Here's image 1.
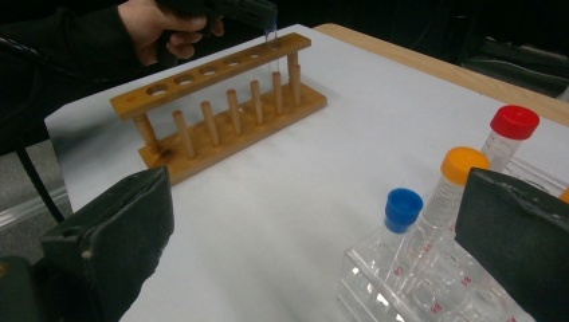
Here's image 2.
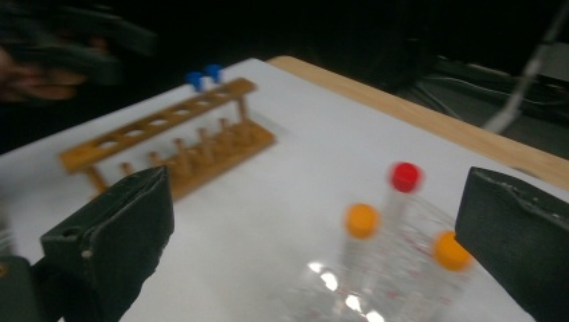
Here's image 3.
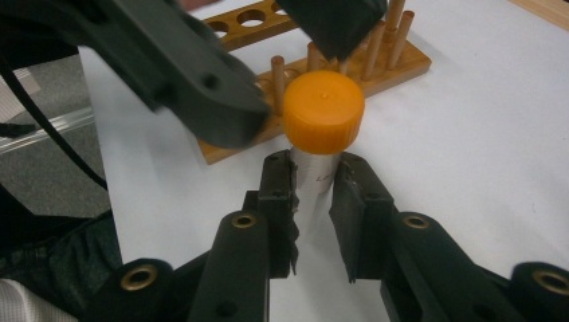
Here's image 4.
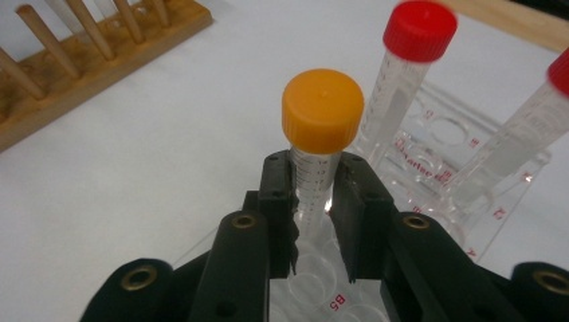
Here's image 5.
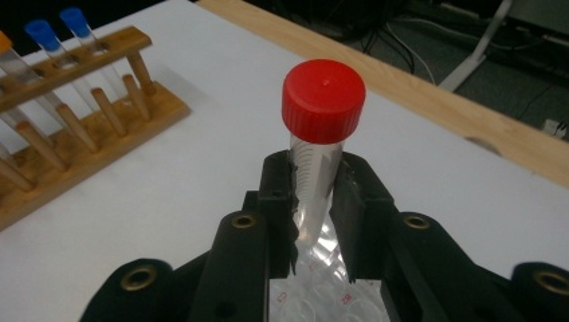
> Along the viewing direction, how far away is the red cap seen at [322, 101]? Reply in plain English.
The camera is 0.056 m from the red cap seen at [322, 101].
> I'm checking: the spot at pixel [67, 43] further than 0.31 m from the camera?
yes
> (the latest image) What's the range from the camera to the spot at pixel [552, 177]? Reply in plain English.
Approximately 0.309 m.
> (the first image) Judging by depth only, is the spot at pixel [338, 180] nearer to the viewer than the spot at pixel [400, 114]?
yes
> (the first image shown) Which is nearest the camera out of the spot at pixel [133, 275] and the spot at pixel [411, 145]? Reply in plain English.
The spot at pixel [133, 275] is nearer the lens.
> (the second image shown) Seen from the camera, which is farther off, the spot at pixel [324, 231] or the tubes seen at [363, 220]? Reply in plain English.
The spot at pixel [324, 231], it's more distant.
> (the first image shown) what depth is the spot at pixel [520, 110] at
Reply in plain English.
Maybe 0.168 m.
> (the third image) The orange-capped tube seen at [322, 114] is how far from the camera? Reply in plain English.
Somewhere near 0.057 m.
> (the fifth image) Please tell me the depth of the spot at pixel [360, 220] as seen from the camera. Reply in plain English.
0.074 m.
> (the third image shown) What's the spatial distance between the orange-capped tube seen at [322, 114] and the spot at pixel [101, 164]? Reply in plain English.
Just about 1.204 m.
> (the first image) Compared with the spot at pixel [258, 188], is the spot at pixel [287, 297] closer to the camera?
yes
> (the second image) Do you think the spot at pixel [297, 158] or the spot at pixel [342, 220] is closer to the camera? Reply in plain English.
The spot at pixel [342, 220] is closest.
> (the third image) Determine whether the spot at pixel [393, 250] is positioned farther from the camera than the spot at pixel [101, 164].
no
